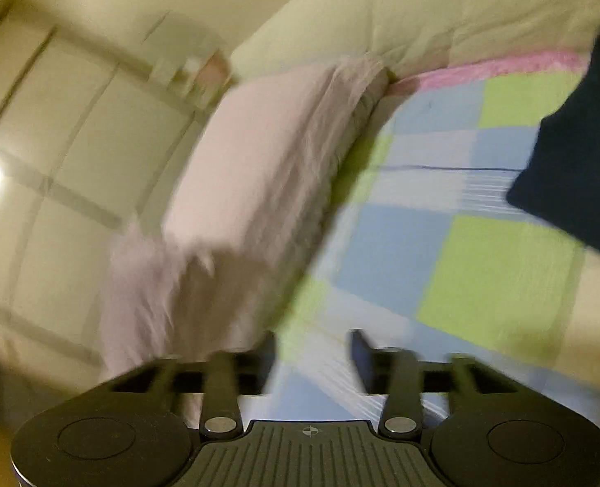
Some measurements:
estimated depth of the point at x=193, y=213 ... 48cm.
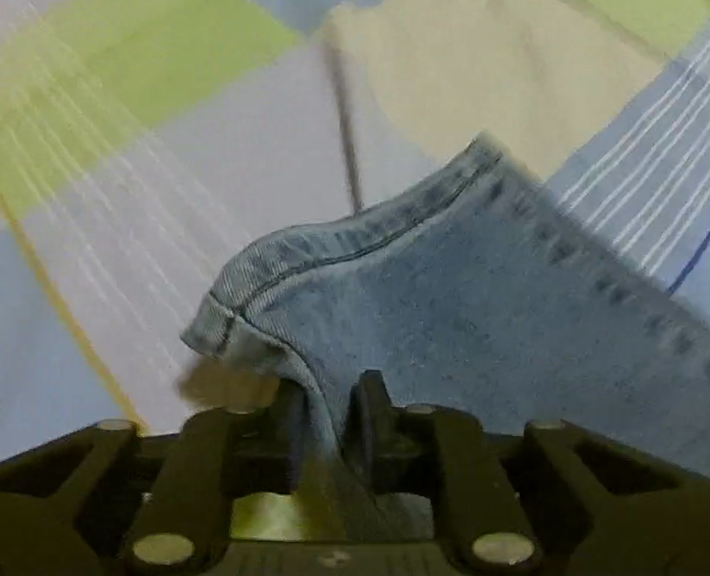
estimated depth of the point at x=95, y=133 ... 25cm.
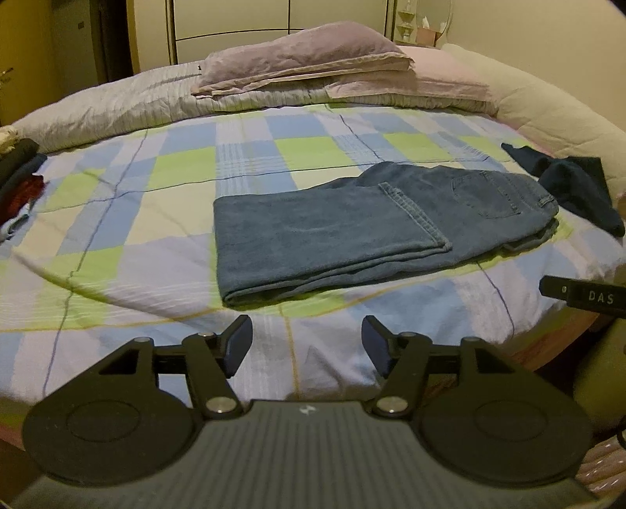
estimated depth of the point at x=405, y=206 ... 44cm.
